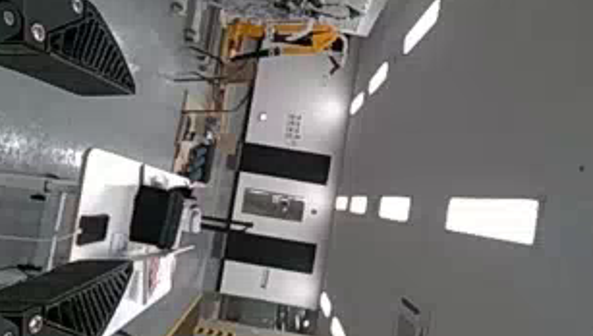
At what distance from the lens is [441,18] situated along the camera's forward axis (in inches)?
185.86

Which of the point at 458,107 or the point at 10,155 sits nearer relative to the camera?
the point at 10,155

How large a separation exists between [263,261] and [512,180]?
22.710ft

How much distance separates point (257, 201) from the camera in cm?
904.3

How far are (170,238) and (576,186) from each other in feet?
6.74

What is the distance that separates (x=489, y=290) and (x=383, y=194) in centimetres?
300.2

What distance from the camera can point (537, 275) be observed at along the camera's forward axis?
2404 mm

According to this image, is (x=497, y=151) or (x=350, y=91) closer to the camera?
(x=497, y=151)

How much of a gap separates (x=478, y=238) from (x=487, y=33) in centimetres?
170.7

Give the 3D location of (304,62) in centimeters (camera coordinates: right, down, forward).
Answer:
(15.1, -228.0, 913.5)

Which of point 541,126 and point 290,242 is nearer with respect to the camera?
point 541,126

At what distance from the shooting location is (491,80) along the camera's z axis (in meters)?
3.36

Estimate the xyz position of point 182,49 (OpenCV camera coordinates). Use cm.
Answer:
(-116.0, -120.5, 420.6)

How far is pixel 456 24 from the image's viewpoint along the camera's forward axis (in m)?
4.28

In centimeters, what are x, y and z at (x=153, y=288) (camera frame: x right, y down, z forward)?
(-63.4, 53.6, 180.5)

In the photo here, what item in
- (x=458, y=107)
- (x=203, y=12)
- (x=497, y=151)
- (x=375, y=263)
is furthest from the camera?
(x=375, y=263)

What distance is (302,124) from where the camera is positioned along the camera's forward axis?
9.12 m

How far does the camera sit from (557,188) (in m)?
2.38

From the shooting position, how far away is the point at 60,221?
6.984 feet

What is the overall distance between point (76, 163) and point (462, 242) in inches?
111.89

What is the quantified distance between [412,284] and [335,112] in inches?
216.36

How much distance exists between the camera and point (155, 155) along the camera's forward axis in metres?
3.72

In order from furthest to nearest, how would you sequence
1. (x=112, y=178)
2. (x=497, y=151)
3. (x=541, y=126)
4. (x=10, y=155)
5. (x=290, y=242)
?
(x=290, y=242), (x=497, y=151), (x=541, y=126), (x=10, y=155), (x=112, y=178)
